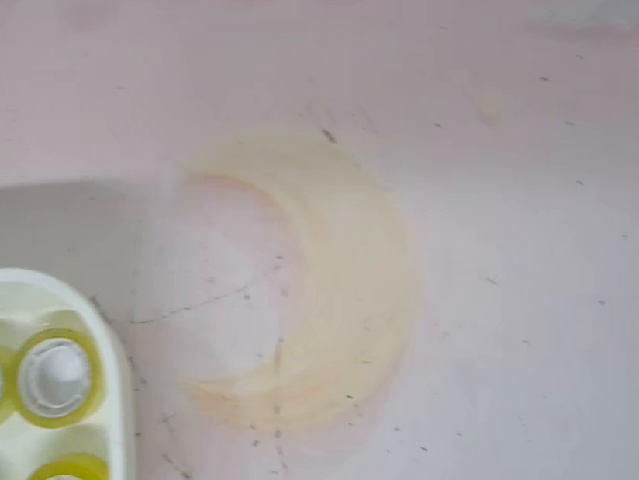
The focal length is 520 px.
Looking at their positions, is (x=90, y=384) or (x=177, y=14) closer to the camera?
(x=90, y=384)

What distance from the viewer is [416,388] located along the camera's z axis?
0.912ft

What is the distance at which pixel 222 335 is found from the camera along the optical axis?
273 mm

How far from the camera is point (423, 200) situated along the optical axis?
0.300 m

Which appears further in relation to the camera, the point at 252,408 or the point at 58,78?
the point at 58,78

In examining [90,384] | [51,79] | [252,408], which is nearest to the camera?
[90,384]

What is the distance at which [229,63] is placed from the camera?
0.308m

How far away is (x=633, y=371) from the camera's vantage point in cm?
29.1

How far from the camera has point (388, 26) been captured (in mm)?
322

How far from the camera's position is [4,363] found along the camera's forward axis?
0.247 m

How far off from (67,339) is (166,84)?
14.7 cm

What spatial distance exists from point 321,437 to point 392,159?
14.6 cm

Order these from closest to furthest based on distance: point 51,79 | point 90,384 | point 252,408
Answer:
1. point 90,384
2. point 252,408
3. point 51,79

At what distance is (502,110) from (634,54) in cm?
8.4

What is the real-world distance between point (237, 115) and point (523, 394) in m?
0.208

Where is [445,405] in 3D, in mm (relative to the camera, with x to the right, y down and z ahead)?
(62, 80, 278)

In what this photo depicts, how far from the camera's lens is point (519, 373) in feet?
0.935

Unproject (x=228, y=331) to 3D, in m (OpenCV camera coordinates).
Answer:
(-0.050, 0.046, 0.274)

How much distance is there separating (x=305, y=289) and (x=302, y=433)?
0.069m

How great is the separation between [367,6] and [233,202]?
0.138m

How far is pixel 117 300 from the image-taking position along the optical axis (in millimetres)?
271

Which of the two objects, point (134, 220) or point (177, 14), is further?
point (177, 14)

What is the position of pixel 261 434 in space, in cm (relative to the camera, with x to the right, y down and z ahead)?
(-3.1, 9.4, 26.5)
